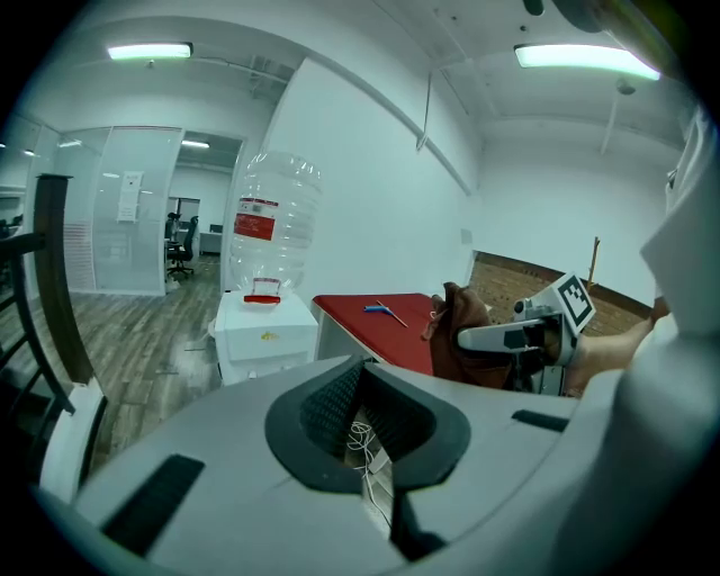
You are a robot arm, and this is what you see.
Of the point at <345, 307> and the cloth seen at <446, 362>, which sits deeper in the scene?
point at <345, 307>
Which one is more in the foreground, the point at <285, 219> or the point at <430, 135>?
point at <285, 219>
Distance of the point at <345, 307> relative to the cloth seen at <446, 362>? (Unit: millimetres) Just the number.
750
What distance separates the point at <504, 305> from the camera? (Unit: millimetres) Just the number.
1719
farther from camera: the point at <443, 144> than the point at <365, 317>? Answer yes or no.
Yes
